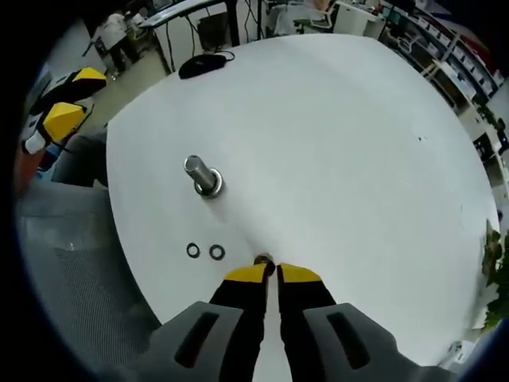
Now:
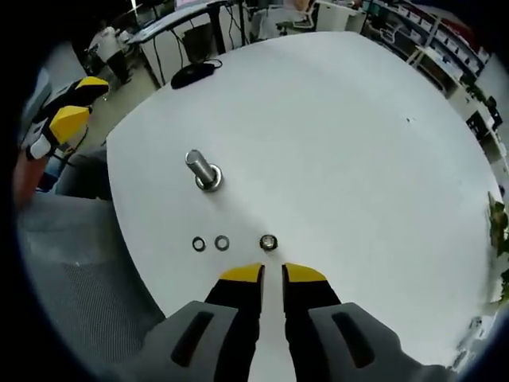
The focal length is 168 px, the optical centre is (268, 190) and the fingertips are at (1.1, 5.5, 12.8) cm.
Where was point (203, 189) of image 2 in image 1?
[202, 195]
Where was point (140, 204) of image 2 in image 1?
[136, 201]
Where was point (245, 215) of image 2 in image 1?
[244, 224]
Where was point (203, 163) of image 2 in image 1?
[204, 169]
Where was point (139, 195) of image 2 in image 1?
[136, 192]
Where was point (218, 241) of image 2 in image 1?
[213, 250]
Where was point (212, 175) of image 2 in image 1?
[212, 181]
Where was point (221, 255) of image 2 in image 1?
[215, 264]
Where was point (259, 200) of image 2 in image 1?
[260, 211]
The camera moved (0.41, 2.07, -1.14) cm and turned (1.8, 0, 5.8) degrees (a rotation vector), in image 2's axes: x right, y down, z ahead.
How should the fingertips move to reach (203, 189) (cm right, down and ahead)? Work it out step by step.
Same point in image 1: (202, 195)
Lens distortion: small
Without the rotation = (202, 195) rotated by (-1.8, 0, -5.8) degrees = (203, 207)
Disparity in y = 207 − 189 = 18 px
Pixels from centre = 207 − 190 = 17 px
Depth = (focal length × move down − pixels from centre × move ahead) / disparity = (168 × 2.07 − 17 × (-1.14)) / 18 = (347.76 − (-19.38)) / 18 = 367.14 / 18 = 20.4 cm
Right of the camera ≈ -8.4 cm
Down from the camera ≈ -0.1 cm
Offset = (right, down, depth) − fingertips = (-8.4, -0.1, 20.4) − (1.1, 5.5, 12.8) = (-9.5, -5.6, 7.6) cm
Would closing now pinch that exact spot? no
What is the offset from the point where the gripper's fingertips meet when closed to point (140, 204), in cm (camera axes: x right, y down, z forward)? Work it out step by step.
Same point in image 1: (136, 201)
Lens distortion: too large to triangulate
Depth by eye ≈ 21.1 cm
Right of the camera ≈ -20.6 cm
Down from the camera ≈ 2.2 cm
Offset = (right, down, depth) − fingertips = (-20.6, 2.2, 21.1) − (1.1, 5.5, 12.8) = (-21.7, -3.3, 8.3) cm
Would closing now pinch that exact spot? no
